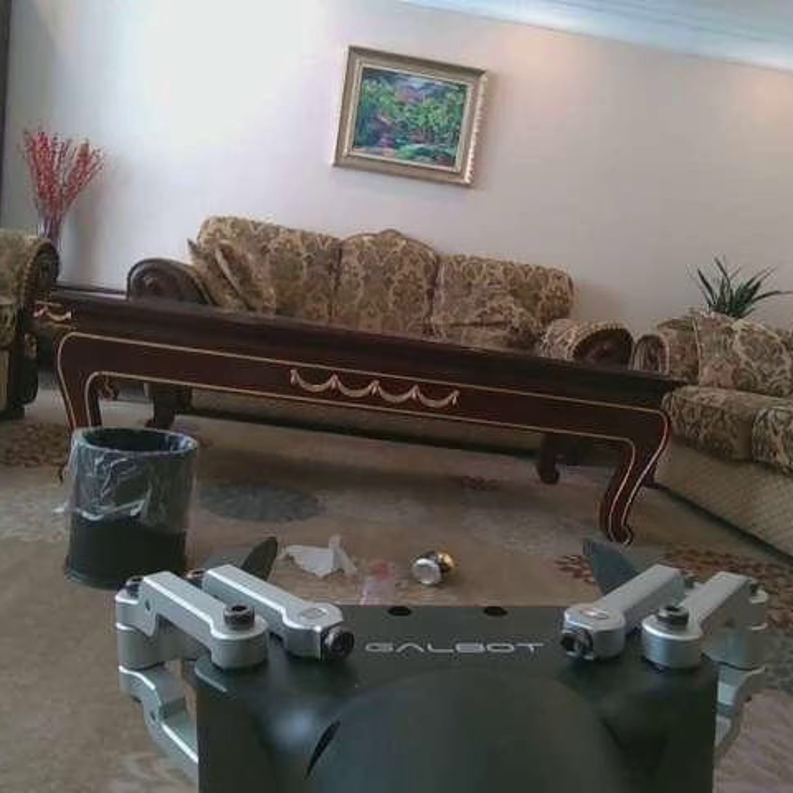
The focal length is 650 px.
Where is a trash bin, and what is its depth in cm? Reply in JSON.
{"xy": [131, 474], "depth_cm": 115.7}
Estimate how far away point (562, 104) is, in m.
3.716
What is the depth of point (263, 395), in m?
1.707
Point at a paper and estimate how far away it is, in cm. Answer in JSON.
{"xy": [314, 560], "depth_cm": 142.9}
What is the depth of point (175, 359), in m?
1.703
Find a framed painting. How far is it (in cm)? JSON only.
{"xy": [410, 123], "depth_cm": 366.3}
